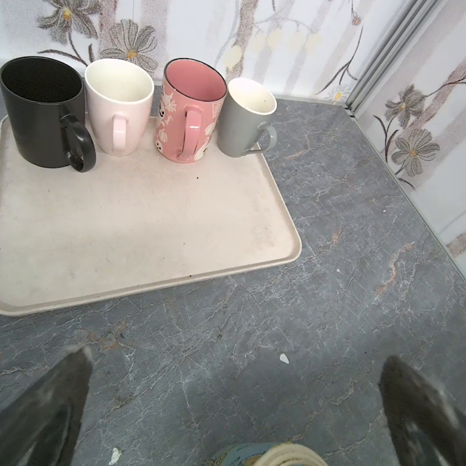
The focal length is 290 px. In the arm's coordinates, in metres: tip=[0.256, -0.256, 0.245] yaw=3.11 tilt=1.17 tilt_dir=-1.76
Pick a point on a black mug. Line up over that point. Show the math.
Black mug: pixel (42, 87)
Where the gripper would land: (139, 423)
Gap right in the picture ~ -0.185 m
Gap up in the picture ~ 0.310 m
Picture right, in the arm's axes = (cos(yaw), sin(yaw)) = (cos(3.11), sin(3.11)) = (-1.000, 0.032)
Picture up, in the arm's axes = (-sin(yaw), cos(yaw)) = (-0.032, -1.000)
Move = gap right * picture right + gap up * picture up = -0.185 * (-1.000, 0.032) + 0.310 * (-0.032, -1.000) = (0.175, -0.316) m
Target = tip + move = (0.256, -0.256) + (0.175, -0.316) = (0.431, -0.572) m
Length of the move = sqrt(0.175**2 + (-0.316)**2) = 0.361 m
Lined up already (within 0.02 m)? 0.361 >= 0.02, so no
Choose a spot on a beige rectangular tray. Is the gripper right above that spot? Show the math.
Beige rectangular tray: pixel (147, 223)
Where the gripper would land: (139, 423)
Gap right in the picture ~ -0.028 m (measured parallel to the ground, though from here the point appears right of the landing spot)
Gap up in the picture ~ 0.198 m
Picture right, in the arm's axes = (cos(yaw), sin(yaw)) = (cos(3.11), sin(3.11)) = (-1.000, 0.032)
Picture up, in the arm's axes = (-sin(yaw), cos(yaw)) = (-0.032, -1.000)
Move = gap right * picture right + gap up * picture up = -0.028 * (-1.000, 0.032) + 0.198 * (-0.032, -1.000) = (0.022, -0.199) m
Target = tip + move = (0.256, -0.256) + (0.022, -0.199) = (0.278, -0.455) m
Length of the move = sqrt(0.022**2 + (-0.199)**2) = 0.200 m
Lined up (within 0.02 m)? 0.200 >= 0.02, so no
